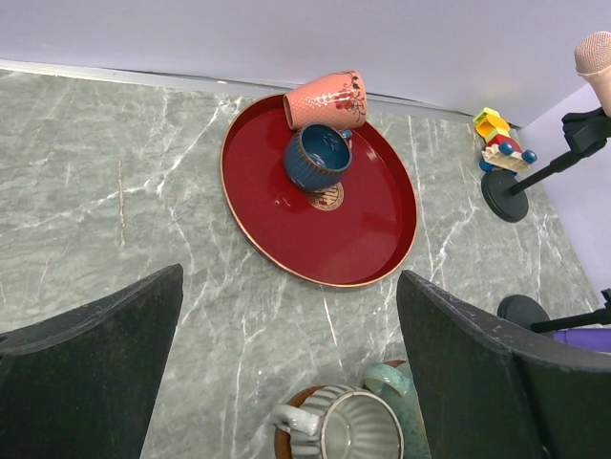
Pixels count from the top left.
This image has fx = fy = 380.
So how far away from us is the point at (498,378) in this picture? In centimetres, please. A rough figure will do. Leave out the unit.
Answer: 7
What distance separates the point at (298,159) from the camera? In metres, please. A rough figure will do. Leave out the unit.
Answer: 0.48
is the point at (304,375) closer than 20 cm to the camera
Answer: No
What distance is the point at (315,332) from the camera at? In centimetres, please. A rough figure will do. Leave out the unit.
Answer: 45
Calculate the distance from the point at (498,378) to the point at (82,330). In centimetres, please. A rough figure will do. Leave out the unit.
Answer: 9
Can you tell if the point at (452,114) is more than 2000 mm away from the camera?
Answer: No
